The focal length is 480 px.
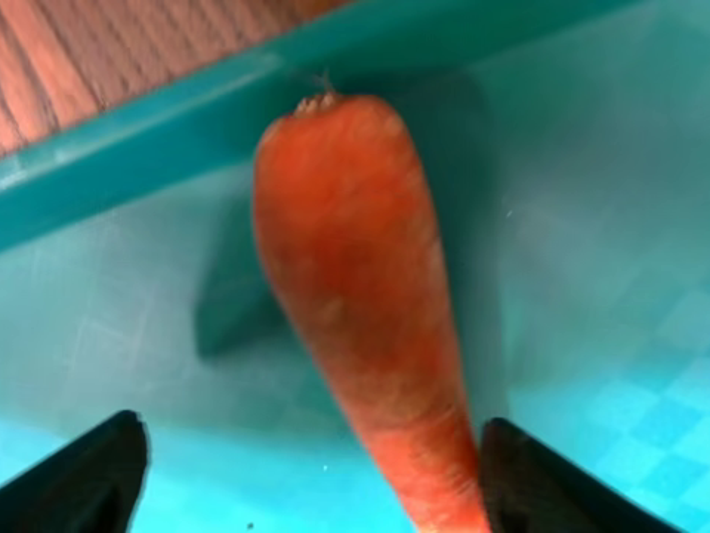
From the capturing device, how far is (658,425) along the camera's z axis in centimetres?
11.9

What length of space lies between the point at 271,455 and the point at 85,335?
0.178 feet

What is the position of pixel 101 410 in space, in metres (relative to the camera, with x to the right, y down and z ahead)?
(-0.064, 0.036, 0.115)

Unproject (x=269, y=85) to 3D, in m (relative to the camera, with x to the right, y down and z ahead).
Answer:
(-0.015, -0.032, 0.084)

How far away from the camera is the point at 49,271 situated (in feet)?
0.33

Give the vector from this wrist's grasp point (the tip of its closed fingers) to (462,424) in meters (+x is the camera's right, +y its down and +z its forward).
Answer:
(0.030, -0.003, 0.001)

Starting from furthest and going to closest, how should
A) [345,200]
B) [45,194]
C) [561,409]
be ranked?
1. [561,409]
2. [45,194]
3. [345,200]

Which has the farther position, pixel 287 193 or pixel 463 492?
pixel 463 492

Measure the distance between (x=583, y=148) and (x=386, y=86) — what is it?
0.125ft

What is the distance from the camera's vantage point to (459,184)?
0.307 feet

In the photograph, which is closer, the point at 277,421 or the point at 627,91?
the point at 627,91

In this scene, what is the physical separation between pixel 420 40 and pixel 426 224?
0.03 m

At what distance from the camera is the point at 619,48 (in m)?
0.09

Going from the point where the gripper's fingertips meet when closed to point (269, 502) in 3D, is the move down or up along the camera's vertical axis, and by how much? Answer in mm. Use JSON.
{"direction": "down", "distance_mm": 30}

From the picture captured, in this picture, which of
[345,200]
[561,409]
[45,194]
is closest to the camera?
[345,200]

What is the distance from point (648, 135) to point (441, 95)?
38mm

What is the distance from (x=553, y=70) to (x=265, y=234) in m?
0.06

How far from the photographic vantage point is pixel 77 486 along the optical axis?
6.7cm

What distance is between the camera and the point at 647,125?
0.09 meters

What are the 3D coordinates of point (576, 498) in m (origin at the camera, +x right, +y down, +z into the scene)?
(0.029, 0.031, 0.066)

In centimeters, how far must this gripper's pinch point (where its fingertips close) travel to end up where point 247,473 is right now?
4.0

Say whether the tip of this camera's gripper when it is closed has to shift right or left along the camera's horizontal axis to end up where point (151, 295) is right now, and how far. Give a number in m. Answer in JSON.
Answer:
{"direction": "left", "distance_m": 0.035}

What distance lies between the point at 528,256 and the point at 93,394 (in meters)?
0.10

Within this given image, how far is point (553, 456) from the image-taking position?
78mm

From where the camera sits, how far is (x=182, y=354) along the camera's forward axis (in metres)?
0.11

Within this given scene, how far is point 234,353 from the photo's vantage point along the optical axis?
0.354 feet

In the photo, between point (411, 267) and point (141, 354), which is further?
point (141, 354)
